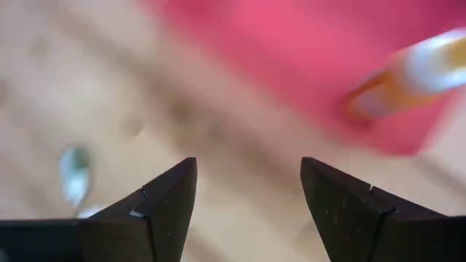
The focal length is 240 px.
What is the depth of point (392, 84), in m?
0.14
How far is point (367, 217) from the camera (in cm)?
6.7
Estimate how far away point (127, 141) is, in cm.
23.0
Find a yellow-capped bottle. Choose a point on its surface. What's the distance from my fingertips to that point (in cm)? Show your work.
Where the fingertips would meet: at (254, 170), depth ≈ 10.9 cm
Yellow-capped bottle: at (424, 72), depth ≈ 11.5 cm
Forward = object depth - fingertip depth = 11.5 - 10.9 = 0.6 cm
Right of the fingertips ≈ 8.4 cm
Down from the fingertips ≈ -4.7 cm
Straight-line distance = sqrt(forward^2 + right^2 + down^2) = sqrt(0.6^2 + 8.4^2 + (-4.7)^2) = 9.6 cm
